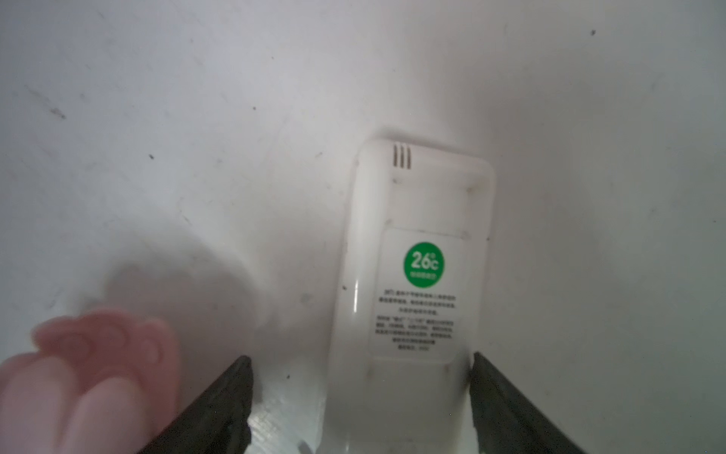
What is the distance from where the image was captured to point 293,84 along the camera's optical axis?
0.300ft

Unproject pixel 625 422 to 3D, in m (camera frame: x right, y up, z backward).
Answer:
(0.131, -0.093, -0.127)

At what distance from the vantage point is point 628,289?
122 millimetres

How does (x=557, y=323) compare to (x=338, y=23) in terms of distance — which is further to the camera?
(x=557, y=323)

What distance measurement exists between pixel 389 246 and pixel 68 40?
0.393 feet

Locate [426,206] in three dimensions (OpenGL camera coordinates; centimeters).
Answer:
(2.3, 0.6, -9.1)

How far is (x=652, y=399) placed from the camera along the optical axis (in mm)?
128

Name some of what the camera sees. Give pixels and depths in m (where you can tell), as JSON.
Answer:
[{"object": "pink-handled knife", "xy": [90, 373]}, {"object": "table", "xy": [157, 117], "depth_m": 0.085}, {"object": "white remote", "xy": [416, 275], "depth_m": 0.092}]

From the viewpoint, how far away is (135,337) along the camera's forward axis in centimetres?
7.4

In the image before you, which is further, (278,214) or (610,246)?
(610,246)

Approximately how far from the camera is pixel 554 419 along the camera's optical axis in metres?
0.12

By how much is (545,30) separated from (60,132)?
0.602 ft

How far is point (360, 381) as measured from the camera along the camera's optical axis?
0.09 m

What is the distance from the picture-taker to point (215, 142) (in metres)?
0.09

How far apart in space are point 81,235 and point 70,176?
0.02 metres

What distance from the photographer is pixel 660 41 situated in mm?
118

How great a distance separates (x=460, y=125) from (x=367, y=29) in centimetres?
5.0
